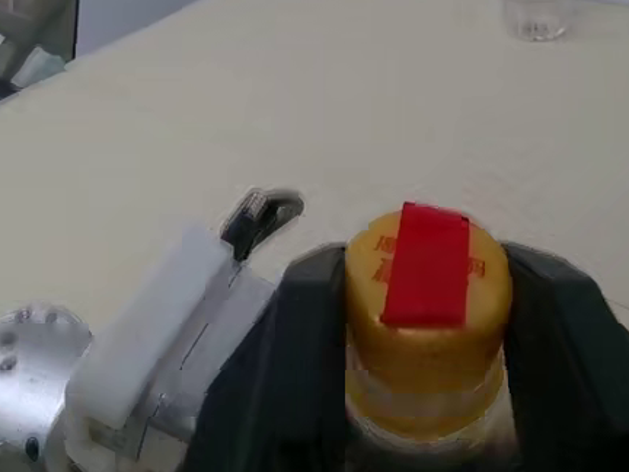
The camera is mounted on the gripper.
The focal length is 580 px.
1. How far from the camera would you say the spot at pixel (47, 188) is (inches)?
Roughly 20.0 in.
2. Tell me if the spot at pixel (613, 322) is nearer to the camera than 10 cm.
yes
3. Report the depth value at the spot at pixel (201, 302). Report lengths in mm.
Roughly 126 mm from the viewpoint.
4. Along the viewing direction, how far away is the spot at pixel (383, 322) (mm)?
Close to 83 mm.
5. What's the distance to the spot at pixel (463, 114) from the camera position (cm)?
It's 47.7 cm away.
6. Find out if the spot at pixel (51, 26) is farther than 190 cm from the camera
no
